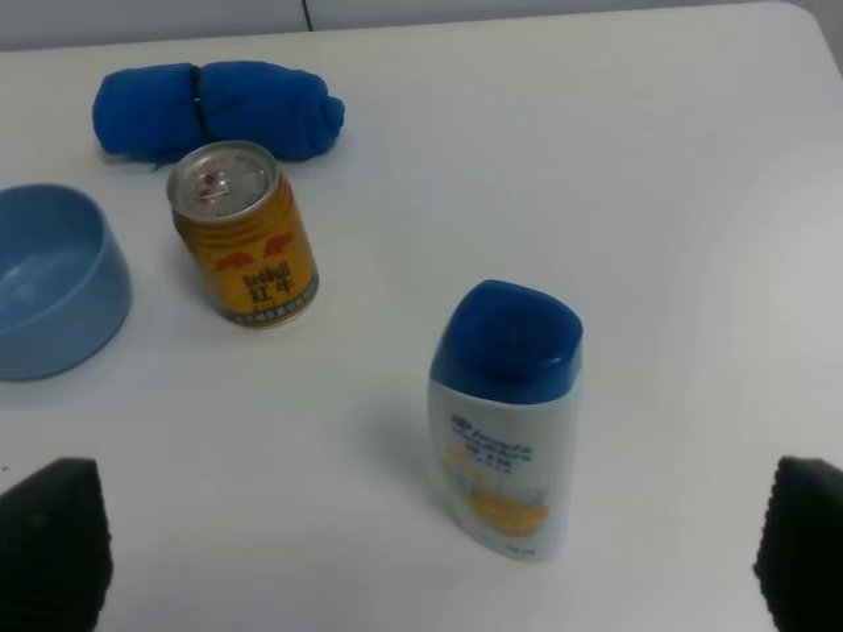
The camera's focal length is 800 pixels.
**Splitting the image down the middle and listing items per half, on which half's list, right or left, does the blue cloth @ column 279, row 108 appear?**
left

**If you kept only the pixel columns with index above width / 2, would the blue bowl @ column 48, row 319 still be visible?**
no

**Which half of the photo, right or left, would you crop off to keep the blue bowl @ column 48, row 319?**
right

